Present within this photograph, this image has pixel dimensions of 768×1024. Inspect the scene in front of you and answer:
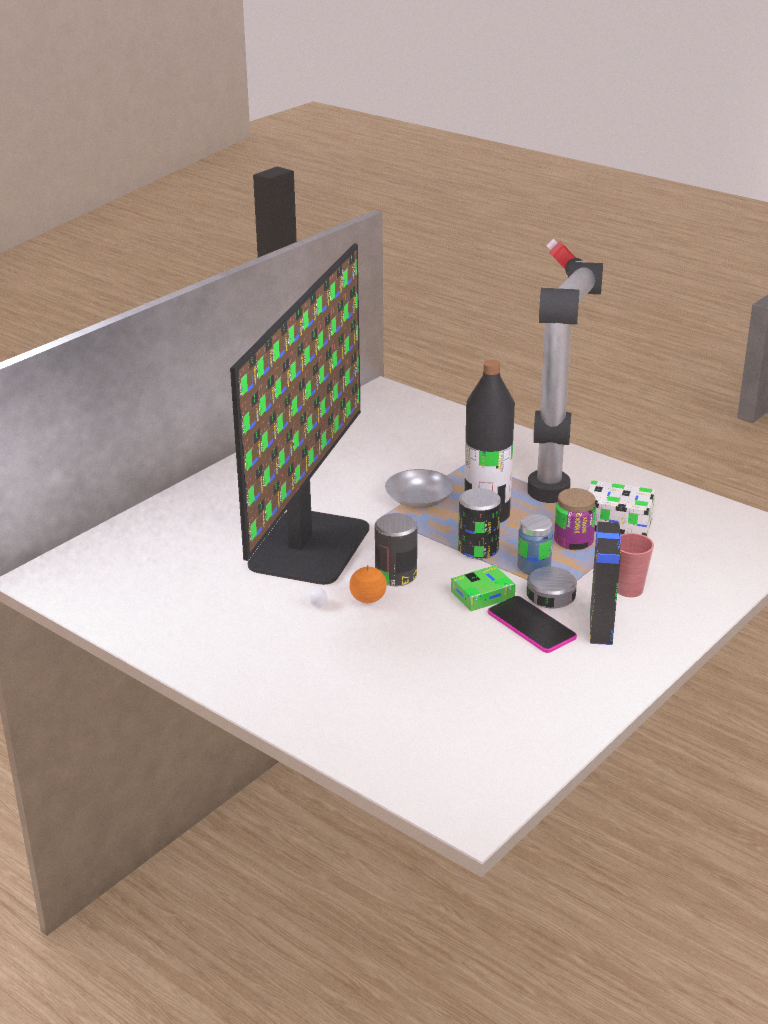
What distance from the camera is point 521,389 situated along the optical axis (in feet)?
16.89

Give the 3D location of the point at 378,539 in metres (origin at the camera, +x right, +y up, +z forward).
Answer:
(-0.009, -0.047, 2.471)

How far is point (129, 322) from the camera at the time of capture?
2585 mm

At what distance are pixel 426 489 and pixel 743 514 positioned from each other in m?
0.60

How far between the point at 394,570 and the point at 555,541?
0.33m

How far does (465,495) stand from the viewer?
255.3cm

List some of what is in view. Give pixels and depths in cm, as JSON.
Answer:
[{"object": "phone", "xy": [532, 624], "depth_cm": 239.1}, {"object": "cup", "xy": [634, 563], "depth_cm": 242.6}]

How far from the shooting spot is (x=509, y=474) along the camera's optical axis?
2.65 meters

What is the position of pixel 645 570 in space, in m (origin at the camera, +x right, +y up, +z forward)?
(0.446, -0.100, 2.445)

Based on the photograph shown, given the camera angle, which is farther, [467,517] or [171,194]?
[171,194]

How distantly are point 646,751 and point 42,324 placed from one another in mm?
3269

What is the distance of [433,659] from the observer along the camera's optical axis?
7.624 feet

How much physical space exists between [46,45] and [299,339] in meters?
4.51

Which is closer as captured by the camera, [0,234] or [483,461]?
[483,461]

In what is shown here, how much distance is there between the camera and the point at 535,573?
2.47m

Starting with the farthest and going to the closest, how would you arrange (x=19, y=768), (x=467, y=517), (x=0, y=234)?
(x=0, y=234), (x=19, y=768), (x=467, y=517)

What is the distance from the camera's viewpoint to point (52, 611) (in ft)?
8.04

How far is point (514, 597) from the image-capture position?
2.46 meters
